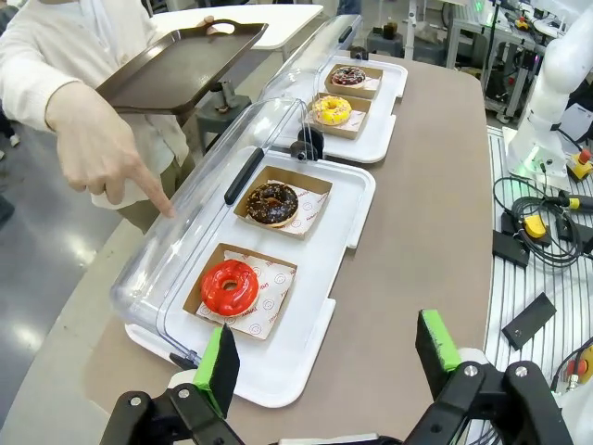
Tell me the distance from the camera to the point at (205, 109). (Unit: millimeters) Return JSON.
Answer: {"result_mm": 1785}
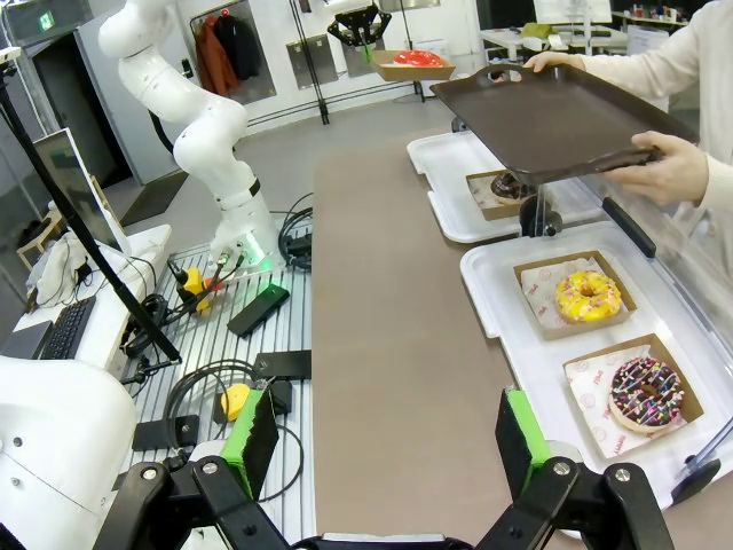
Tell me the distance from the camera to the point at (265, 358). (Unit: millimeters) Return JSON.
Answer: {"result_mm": 782}
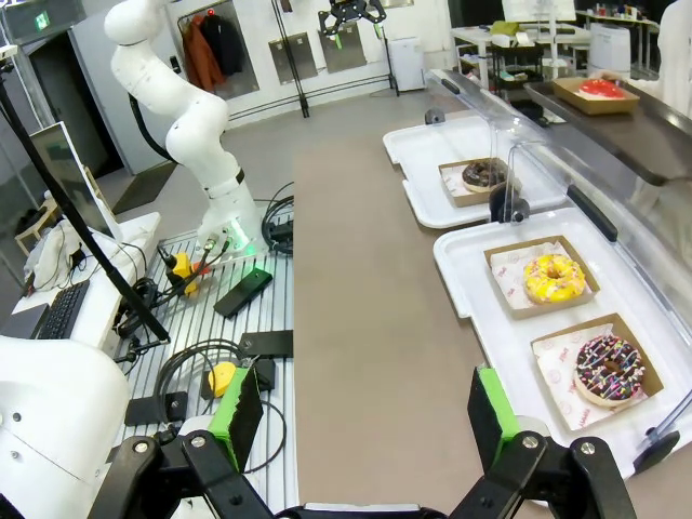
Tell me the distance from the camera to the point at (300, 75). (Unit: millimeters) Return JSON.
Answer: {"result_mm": 3664}
